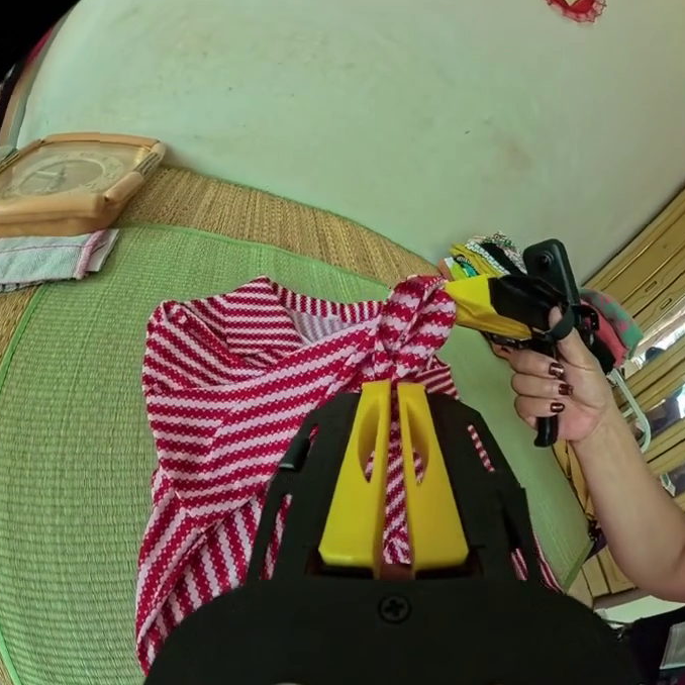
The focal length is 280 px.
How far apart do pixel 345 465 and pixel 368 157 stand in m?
0.772

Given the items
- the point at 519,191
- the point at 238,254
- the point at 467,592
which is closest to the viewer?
the point at 467,592

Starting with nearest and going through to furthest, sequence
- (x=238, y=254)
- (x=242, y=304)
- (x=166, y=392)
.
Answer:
(x=166, y=392) < (x=242, y=304) < (x=238, y=254)

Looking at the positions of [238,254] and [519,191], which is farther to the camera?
[519,191]

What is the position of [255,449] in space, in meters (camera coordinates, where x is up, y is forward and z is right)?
(-0.088, 0.231, -0.078)

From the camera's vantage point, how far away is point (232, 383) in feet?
0.920

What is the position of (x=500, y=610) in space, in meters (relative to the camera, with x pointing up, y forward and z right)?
(-0.051, 0.032, 0.028)

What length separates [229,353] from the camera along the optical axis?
0.987ft

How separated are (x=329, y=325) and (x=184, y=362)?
0.216 meters

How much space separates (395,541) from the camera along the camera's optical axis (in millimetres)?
231

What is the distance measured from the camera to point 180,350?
10.80 inches

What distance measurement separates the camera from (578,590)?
2.637 feet

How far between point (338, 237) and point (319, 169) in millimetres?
190

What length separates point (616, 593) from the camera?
2.108 ft

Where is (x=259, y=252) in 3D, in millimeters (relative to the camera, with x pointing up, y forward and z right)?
(154, 472, -143)

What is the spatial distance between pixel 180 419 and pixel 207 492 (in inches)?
2.70

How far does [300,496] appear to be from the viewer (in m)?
0.071

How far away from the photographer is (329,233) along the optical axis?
0.661 meters

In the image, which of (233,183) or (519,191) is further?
(519,191)

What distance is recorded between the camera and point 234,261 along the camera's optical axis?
430 mm

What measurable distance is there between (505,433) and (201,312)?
1.835 feet

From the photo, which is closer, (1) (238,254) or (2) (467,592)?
(2) (467,592)
